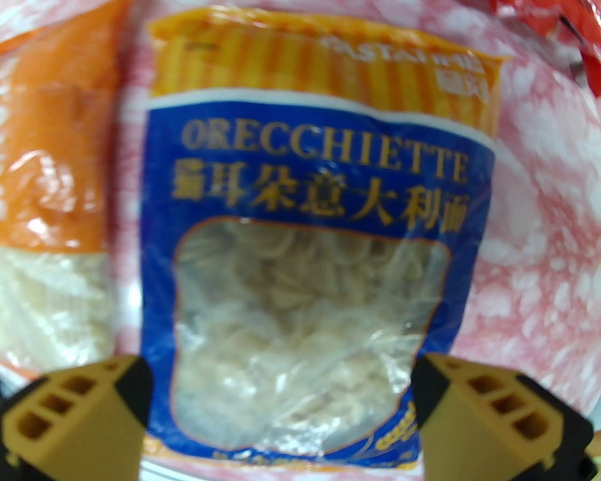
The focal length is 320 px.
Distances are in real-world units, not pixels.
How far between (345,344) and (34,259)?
16.4cm

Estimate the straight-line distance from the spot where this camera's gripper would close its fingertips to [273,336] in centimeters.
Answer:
3.1

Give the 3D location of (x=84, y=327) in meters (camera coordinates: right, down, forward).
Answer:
(-0.111, 0.056, 0.142)

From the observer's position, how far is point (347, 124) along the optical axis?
0.108 meters

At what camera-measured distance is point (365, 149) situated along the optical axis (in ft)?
0.353

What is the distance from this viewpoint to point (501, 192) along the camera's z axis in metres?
0.154

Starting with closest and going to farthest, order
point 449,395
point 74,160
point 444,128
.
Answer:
1. point 449,395
2. point 444,128
3. point 74,160

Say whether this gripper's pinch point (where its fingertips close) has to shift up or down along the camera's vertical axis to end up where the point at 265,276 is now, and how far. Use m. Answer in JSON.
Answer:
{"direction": "up", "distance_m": 0.031}

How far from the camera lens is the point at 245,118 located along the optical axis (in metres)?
0.111

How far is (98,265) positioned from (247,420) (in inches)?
4.43

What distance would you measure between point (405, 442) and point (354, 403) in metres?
0.057

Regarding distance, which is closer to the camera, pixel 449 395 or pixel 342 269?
pixel 449 395

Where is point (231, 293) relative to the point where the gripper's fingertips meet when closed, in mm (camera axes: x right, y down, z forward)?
(-21, -24, 28)

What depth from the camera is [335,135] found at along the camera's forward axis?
4.26 inches

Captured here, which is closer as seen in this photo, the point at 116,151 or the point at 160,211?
the point at 160,211

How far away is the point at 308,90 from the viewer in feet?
0.362

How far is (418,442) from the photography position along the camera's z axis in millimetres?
139

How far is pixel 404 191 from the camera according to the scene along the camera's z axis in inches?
4.21

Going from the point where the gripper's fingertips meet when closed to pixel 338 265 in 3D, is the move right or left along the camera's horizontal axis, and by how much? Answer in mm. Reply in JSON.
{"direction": "right", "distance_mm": 18}

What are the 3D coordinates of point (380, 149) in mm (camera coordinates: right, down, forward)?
(36, -28, 107)

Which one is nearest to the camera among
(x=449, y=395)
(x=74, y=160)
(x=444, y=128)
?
(x=449, y=395)

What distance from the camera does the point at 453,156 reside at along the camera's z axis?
0.107 metres

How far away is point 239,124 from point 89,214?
0.095m

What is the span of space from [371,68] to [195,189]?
8.6cm

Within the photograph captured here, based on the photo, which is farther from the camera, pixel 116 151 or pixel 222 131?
pixel 116 151

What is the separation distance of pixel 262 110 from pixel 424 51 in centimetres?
7.7

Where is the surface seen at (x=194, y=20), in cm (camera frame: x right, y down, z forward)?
(-4.1, -9.7, 11.8)
